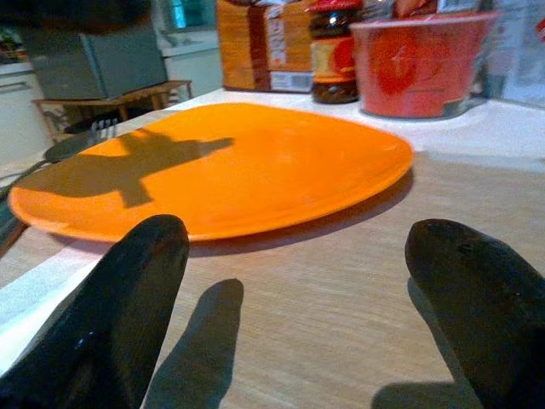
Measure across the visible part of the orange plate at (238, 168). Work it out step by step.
Actual size ≈ 23.4 cm
Edge pixels: (9, 197), (409, 147)
Apparent size = sqrt((409 - 9)^2 + (197 - 147)^2) = 403 px
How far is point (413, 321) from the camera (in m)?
0.11
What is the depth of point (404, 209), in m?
0.17
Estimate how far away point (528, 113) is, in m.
0.32
